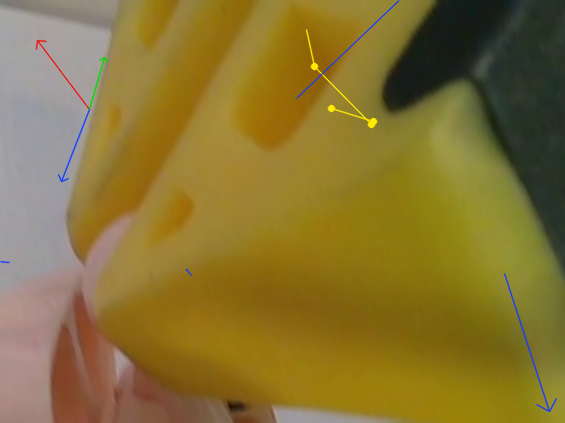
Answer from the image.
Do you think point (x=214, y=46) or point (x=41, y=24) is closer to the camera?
point (x=214, y=46)

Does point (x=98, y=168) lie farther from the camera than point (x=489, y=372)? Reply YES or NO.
YES

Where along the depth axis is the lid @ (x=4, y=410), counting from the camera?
around 0.060 m

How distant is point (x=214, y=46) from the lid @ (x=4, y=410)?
around 0.040 m

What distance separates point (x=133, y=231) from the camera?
around 0.057 m

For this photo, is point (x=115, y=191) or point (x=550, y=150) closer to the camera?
point (x=550, y=150)

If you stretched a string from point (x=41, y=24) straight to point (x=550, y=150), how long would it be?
around 0.662 m

